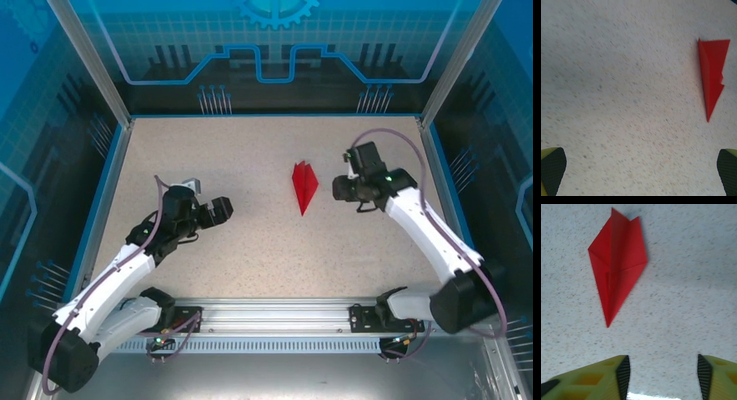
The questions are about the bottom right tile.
Operator: distance gripper fingertips→the paper plane at column 616, row 261?
A: 11.0 cm
B: 21.9 cm
Robot: B
